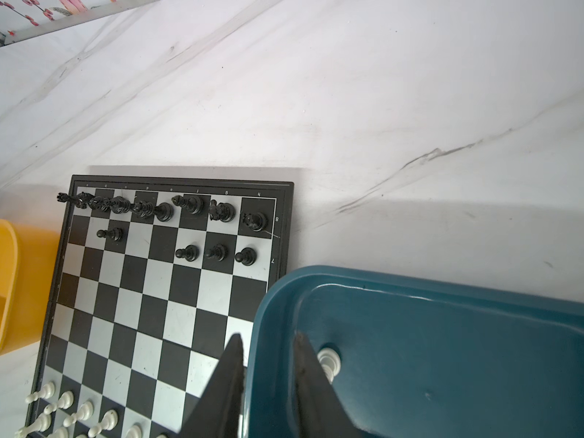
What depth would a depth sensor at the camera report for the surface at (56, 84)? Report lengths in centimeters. 37.0
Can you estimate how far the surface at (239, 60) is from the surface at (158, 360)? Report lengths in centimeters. 32.0
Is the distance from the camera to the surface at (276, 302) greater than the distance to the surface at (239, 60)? no
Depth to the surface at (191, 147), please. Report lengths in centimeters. 28.3
